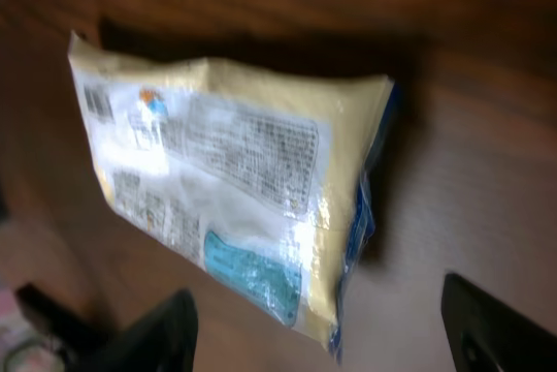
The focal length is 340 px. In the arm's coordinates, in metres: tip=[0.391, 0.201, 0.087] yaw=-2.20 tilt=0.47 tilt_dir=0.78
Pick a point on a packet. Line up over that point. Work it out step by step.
Packet: pixel (233, 143)
Spot straight below the gripper: (391, 197)
Offset right in the image ≈ -0.071 m
Offset up in the image ≈ 0.028 m
Image right, in the arm's axes = (cos(yaw), sin(yaw)) = (cos(-2.20), sin(-2.20)) = (-0.589, -0.808)
Image up, in the arm's axes = (-sin(yaw), cos(yaw)) = (0.808, -0.589)
Move = offset right * image right + offset up * image up = -0.071 * (-0.589, -0.808) + 0.028 * (0.808, -0.589) = (0.064, 0.041) m
New position = tip + move = (0.391, 0.201) + (0.064, 0.041) = (0.455, 0.242) m
Distance to move = sqrt(0.064^2 + 0.041^2) = 0.076 m
Lined up before the move (within 0.02 m)? 0.076 >= 0.02, so no
